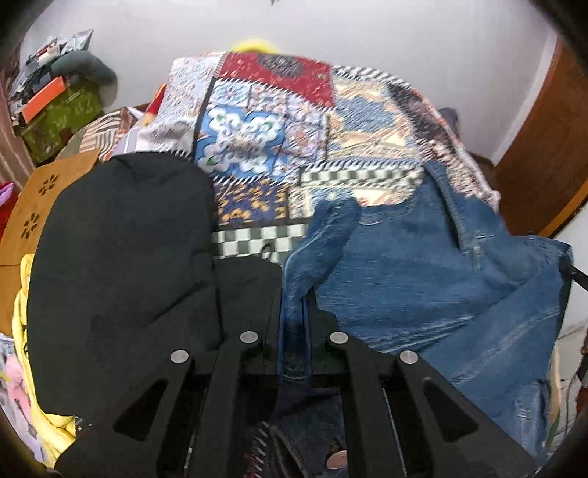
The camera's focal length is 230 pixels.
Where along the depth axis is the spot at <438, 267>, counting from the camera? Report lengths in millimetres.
The camera is 180 mm from the spot at <438, 267>.
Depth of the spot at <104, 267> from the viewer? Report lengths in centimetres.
Its depth is about 12.4 cm.
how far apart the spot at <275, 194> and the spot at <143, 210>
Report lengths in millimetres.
About 144 mm apart.
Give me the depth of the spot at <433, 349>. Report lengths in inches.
Depth: 5.5 in.
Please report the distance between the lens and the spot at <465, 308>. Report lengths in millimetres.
The depth is 156 mm.
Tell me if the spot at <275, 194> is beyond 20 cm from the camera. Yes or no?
yes
